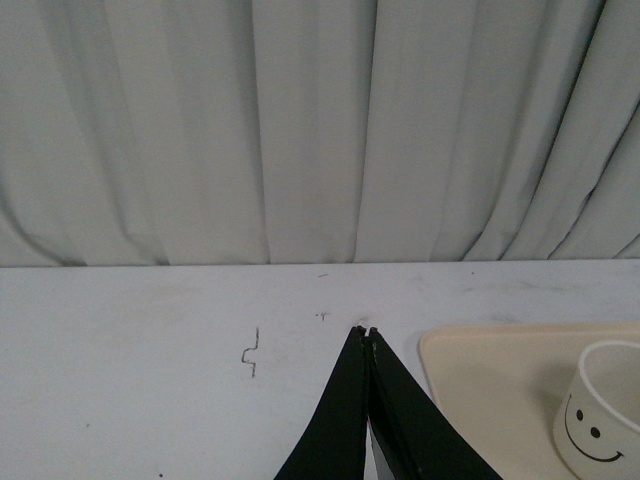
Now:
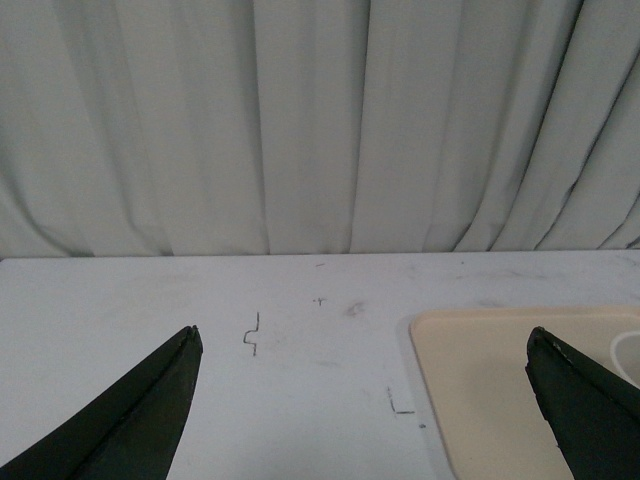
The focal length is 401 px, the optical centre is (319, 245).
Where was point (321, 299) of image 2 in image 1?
[324, 313]
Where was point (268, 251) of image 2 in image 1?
[269, 260]
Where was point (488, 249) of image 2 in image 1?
[499, 258]
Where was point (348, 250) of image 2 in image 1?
[352, 259]
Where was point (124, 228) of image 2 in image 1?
[117, 237]
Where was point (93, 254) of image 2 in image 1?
[85, 263]
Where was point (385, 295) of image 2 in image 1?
[392, 309]
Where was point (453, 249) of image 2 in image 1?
[462, 258]
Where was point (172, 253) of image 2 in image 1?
[168, 263]
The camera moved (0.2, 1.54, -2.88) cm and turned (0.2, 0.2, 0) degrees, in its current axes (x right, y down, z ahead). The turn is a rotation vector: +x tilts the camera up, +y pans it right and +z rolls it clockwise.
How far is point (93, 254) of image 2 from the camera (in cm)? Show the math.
Same point in image 1: (85, 263)
Lens distortion: small
Corrected for the turn = (85, 263) rotated by (-0.2, -0.2, 0) degrees = (83, 264)
Parallax in x = 83 - 93 = -10 px
Pixels from centre = 83 - 319 = -236 px
Depth = (focal length · move right - pixels from centre · move ahead) / parallax = (401 · 0.2 - (-236) · (-2.88)) / (-10) = (80.2 - 679.68) / (-10) = -599.48 / (-10) = 59.9 cm
